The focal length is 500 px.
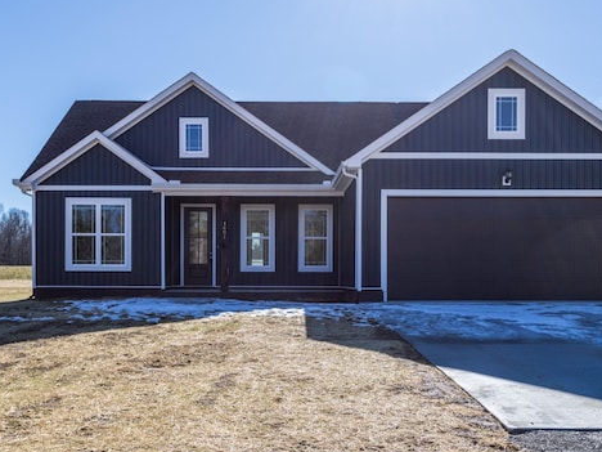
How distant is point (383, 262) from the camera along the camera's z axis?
10877mm

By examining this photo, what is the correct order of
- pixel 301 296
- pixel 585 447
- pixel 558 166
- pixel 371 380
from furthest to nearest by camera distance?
pixel 301 296, pixel 558 166, pixel 371 380, pixel 585 447

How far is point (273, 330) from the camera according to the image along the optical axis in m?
7.72

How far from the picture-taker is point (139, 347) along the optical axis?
6.66 m

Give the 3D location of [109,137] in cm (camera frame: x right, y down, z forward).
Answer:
(-505, -236, 1377)

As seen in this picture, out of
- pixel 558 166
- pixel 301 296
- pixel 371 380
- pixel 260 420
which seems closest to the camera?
pixel 260 420

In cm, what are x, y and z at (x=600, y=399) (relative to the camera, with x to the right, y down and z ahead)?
(250, 145, 397)

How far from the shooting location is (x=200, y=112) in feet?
45.8

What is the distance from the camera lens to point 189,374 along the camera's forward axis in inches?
203

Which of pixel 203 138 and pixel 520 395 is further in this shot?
pixel 203 138

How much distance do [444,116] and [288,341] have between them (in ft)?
22.2

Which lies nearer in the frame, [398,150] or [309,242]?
[398,150]

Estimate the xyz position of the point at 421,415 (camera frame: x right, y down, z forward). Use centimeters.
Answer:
(90, 142, 366)

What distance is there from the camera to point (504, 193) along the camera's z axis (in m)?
10.9

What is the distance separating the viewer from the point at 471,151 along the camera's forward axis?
1100 centimetres

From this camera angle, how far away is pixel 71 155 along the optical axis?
12.6 meters

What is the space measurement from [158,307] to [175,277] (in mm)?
3145

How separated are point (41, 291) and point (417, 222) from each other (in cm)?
931

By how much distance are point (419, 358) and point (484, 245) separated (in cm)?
606

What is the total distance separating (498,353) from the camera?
590 cm

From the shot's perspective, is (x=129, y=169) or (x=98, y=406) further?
(x=129, y=169)

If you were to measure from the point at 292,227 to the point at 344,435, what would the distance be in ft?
33.8

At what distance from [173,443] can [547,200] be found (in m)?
10.2
